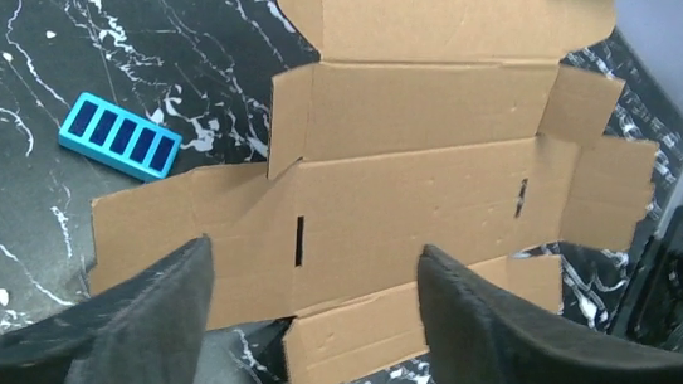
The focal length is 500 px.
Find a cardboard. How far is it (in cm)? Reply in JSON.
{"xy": [440, 129], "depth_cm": 26.5}
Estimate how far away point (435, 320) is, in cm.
12.3
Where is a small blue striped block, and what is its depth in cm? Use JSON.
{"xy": [102, 131], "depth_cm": 26.0}
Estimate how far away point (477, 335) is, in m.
0.092
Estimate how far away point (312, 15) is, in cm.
20.6
